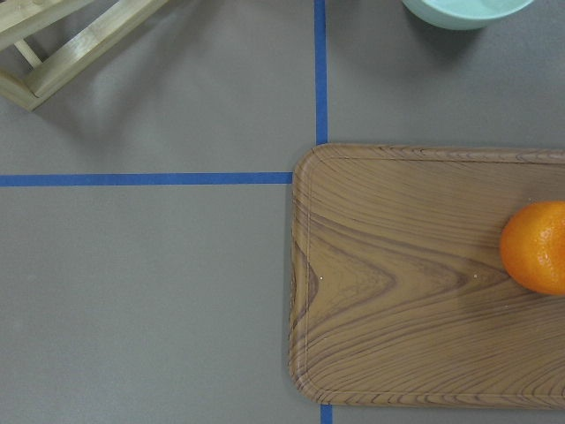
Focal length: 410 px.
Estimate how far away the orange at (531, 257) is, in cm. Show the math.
True span: about 6.7 cm
Edges: (531, 203), (531, 291)
Span in pixels = 291 - 203 = 88 px
Distance from the camera = focal length * true span / span in pixels = 410 * 6.7 / 88 = 31.2 cm
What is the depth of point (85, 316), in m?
0.348
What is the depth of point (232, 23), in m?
0.365
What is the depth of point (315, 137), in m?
0.359
